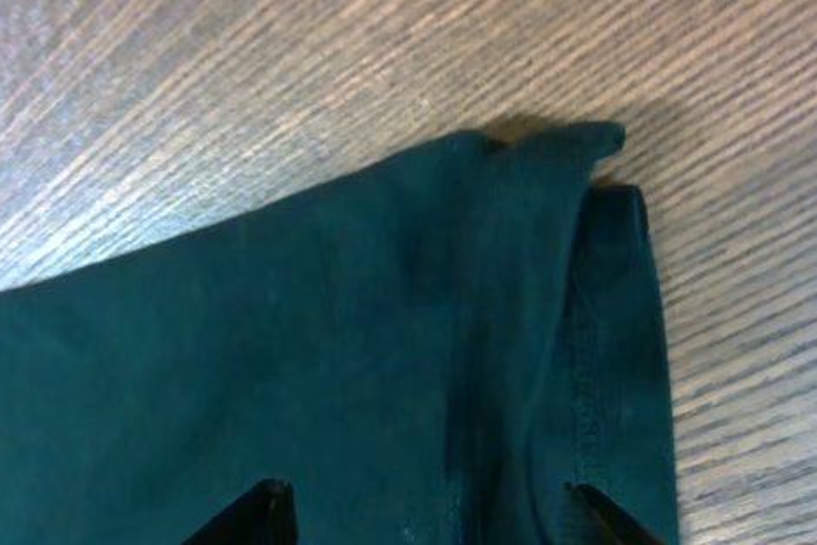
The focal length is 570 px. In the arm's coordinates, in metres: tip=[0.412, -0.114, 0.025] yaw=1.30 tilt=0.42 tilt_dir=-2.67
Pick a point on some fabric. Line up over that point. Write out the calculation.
Fabric: pixel (383, 344)
Going straight down, the gripper lands at: (470, 436)
Offset right in the image ≈ -0.021 m
Offset up in the image ≈ 0.020 m
Image right, in the arm's axes = (cos(yaw), sin(yaw)) = (cos(1.30), sin(1.30)) = (0.267, 0.964)
Image up, in the arm's axes = (-sin(yaw), cos(yaw)) = (-0.964, 0.267)
Move = offset right × image right + offset up × image up = -0.021 × (0.267, 0.964) + 0.020 × (-0.964, 0.267) = (-0.025, -0.015) m
Goal = tip + move = (0.412, -0.114) + (-0.025, -0.015) = (0.387, -0.129) m
Length of the move = √((-0.025)² + (-0.015)²) = 0.029 m
Lined up before the move (within 0.02 m)? 0.029 ≥ 0.02, so no
